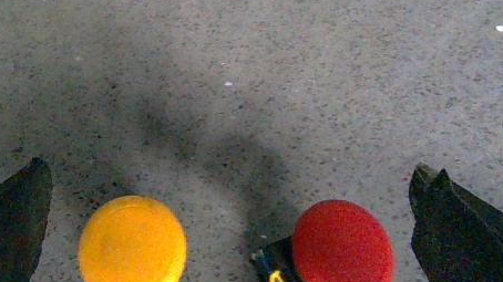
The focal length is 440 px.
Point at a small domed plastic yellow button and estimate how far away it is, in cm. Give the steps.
Position in the image: (133, 252)
Opposite edges: (78, 252), (186, 252)
Apparent size = 186 - 78 = 108 px
Real size ≈ 3.7 cm
Depth = focal length × real size / apparent size = 440 × 3.7 / 108 = 15.1 cm
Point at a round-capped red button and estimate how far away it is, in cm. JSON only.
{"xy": [342, 252], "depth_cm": 15.7}
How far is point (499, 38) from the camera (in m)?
0.317
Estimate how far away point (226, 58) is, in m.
0.289
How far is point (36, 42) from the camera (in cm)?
28.5
